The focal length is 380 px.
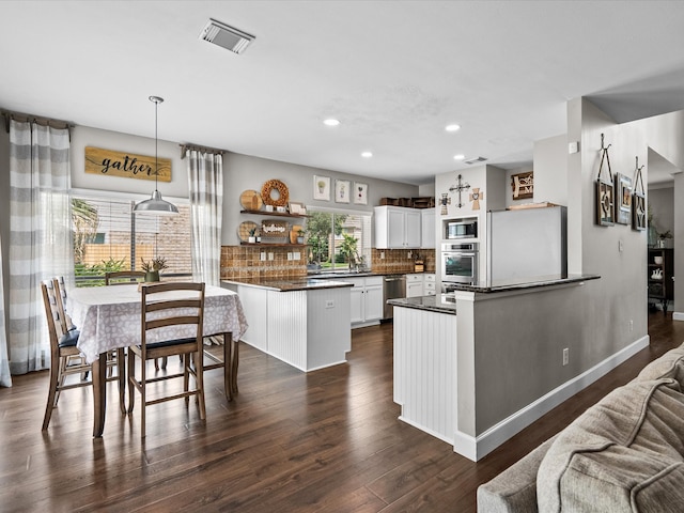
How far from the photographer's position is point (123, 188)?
4371mm

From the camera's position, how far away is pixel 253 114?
3.77 m

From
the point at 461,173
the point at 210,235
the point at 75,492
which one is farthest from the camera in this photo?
the point at 461,173

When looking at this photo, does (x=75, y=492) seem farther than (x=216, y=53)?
No

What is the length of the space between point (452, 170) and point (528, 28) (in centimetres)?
412

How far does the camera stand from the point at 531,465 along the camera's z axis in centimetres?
79

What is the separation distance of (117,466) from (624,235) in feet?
16.6

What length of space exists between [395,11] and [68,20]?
194cm

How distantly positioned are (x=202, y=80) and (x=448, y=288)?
4.79m

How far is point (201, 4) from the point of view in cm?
210

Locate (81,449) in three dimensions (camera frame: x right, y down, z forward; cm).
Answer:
(-161, 119, 232)

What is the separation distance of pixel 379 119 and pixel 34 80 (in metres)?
3.00

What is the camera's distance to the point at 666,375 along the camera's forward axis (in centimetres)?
114

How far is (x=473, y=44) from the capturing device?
2.50 m

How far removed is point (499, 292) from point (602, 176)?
239 cm

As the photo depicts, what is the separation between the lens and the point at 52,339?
8.56 feet

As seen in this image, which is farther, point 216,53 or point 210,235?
point 210,235

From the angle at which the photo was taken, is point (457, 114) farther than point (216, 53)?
Yes

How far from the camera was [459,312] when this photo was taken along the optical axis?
2.24m

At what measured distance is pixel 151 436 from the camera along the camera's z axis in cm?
248

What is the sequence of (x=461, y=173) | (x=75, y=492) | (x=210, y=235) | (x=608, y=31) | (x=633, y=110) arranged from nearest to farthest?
(x=75, y=492) < (x=608, y=31) < (x=633, y=110) < (x=210, y=235) < (x=461, y=173)

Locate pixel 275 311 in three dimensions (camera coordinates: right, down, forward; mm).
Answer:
(-771, 635, 4332)

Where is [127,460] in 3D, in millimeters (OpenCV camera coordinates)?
(-1258, 1195, 2203)
